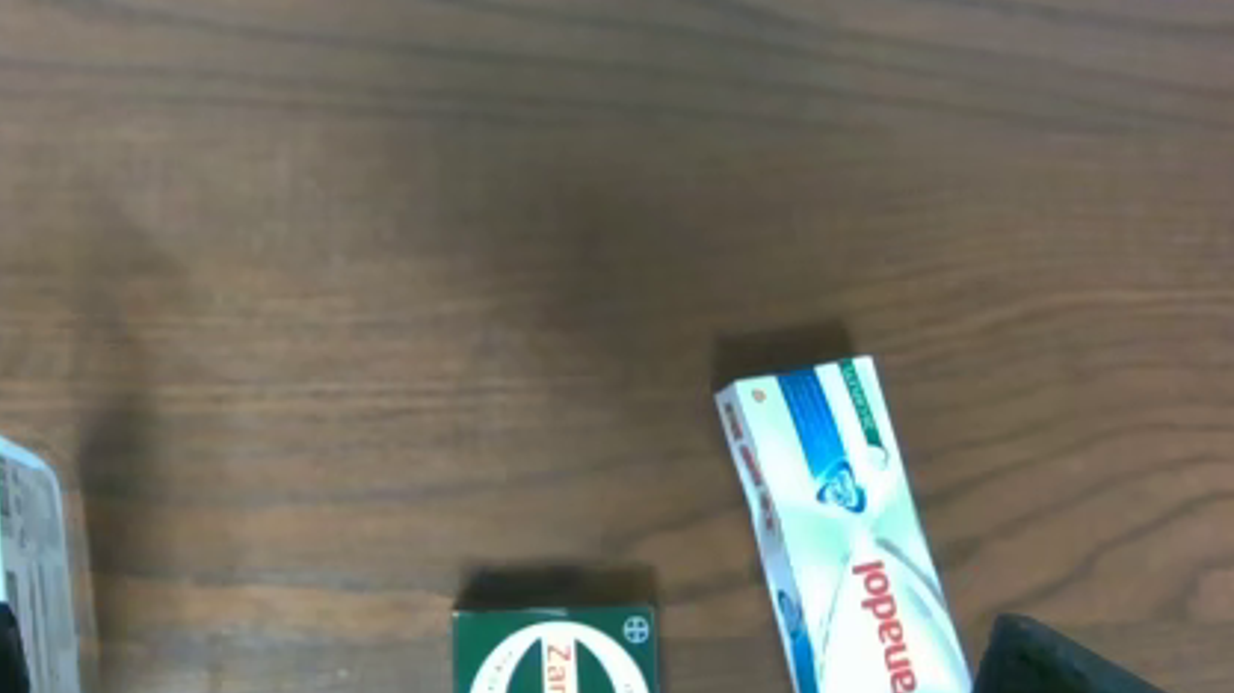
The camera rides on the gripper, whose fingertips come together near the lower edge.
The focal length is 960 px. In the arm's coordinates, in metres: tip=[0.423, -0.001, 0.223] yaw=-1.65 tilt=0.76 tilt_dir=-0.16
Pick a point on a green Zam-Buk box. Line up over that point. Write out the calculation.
Green Zam-Buk box: pixel (554, 667)
Where the gripper would land: (446, 670)
Error right in the picture ≈ 0.032 m
Error up in the picture ≈ 0.002 m
Picture right, in the arm's axes = (cos(yaw), sin(yaw)) = (cos(-1.65), sin(-1.65)) = (-0.079, -0.997)
Picture up, in the arm's axes = (-sin(yaw), cos(yaw)) = (0.997, -0.079)
Move = error right · picture right + error up · picture up = 0.032 · (-0.079, -0.997) + 0.002 · (0.997, -0.079) = (-0.001, -0.032) m
Target = tip + move = (0.423, -0.001) + (-0.001, -0.032) = (0.422, -0.033) m
Distance to move = √((-0.001)² + (-0.032)²) = 0.032 m
Lined up already (within 0.02 m)? 0.032 ≥ 0.02, so no
